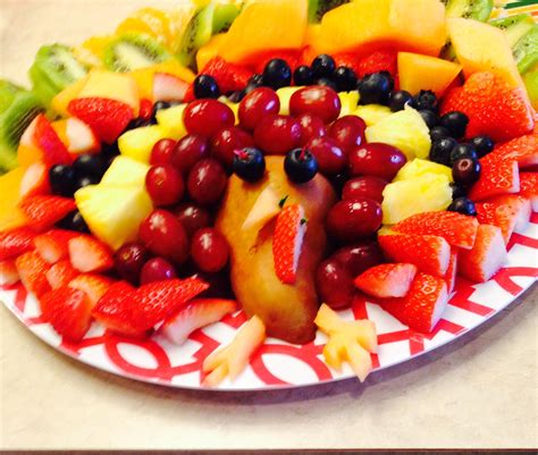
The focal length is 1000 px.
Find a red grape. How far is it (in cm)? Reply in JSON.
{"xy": [354, 219], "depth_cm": 39.8}
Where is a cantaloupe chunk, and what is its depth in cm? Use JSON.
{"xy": [426, 73], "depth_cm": 48.1}
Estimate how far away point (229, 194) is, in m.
0.418
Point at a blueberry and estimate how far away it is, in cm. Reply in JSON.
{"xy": [249, 165], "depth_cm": 40.2}
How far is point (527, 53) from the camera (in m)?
0.515
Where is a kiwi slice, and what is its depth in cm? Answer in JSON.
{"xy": [133, 52], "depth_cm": 54.0}
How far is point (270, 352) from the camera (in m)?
0.384
